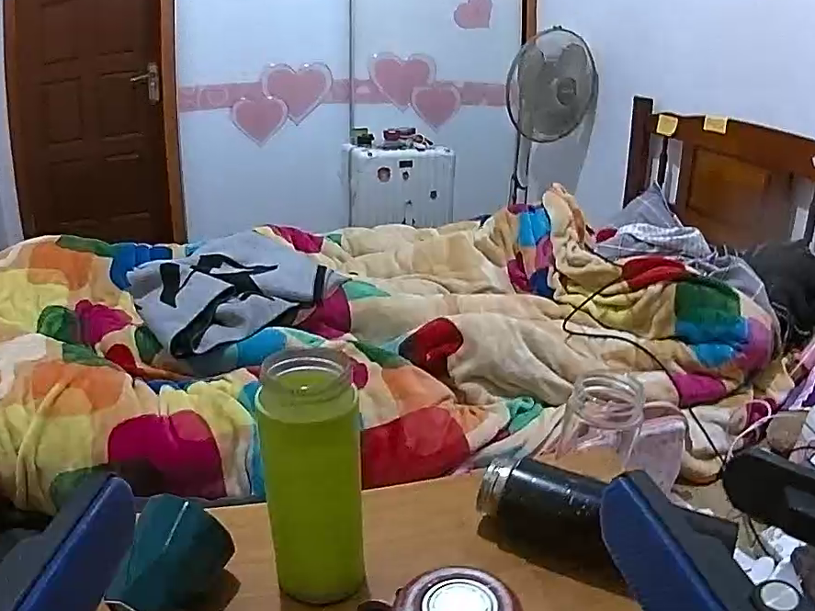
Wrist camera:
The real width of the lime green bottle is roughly 5.8 centimetres.
